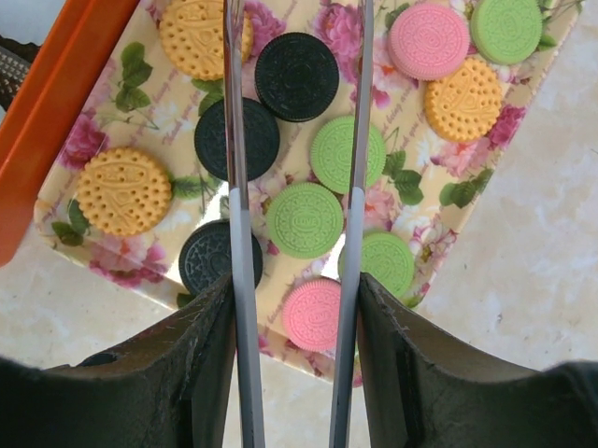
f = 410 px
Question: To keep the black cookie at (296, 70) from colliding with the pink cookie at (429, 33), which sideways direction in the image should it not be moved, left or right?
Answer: right

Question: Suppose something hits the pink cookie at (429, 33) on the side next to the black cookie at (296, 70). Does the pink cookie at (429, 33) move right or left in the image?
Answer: right

